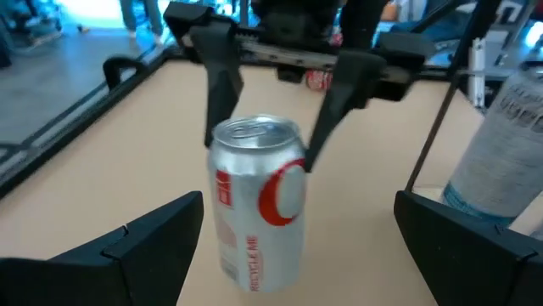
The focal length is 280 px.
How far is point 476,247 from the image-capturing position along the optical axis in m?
0.069

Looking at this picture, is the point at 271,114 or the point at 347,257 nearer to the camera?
the point at 347,257

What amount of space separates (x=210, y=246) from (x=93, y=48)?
4189mm

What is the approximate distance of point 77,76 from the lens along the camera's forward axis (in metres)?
2.821

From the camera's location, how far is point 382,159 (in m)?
0.445

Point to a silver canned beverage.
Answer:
(258, 204)

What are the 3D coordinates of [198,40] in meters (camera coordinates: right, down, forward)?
(-0.055, -0.084, 0.200)

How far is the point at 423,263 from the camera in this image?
0.089m

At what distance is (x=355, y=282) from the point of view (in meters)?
0.300

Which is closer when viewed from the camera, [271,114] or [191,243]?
[191,243]

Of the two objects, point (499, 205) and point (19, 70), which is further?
point (19, 70)

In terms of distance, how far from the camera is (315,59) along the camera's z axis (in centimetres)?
20.1

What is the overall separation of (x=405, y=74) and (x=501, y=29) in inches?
179.94

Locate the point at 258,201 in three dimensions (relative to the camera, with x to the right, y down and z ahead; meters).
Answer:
(-0.010, 0.028, 0.171)

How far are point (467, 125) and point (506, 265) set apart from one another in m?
0.583

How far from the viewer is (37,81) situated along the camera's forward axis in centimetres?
267.4

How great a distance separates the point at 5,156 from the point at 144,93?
185.4 centimetres

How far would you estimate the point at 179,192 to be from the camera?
1.272ft
